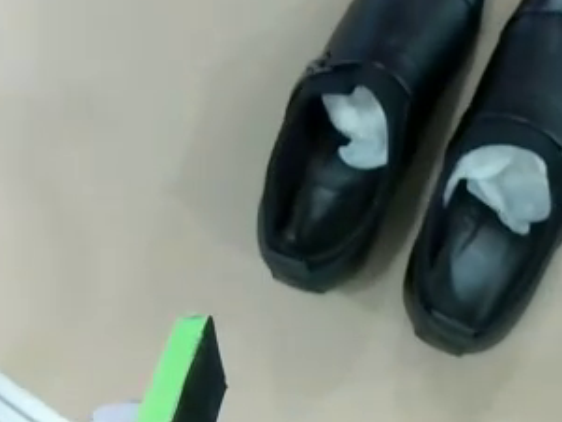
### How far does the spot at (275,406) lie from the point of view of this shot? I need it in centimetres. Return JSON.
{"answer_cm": 45.1}

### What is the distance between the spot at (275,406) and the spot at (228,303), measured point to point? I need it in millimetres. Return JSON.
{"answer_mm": 77}

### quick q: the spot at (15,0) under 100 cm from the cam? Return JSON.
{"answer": true}

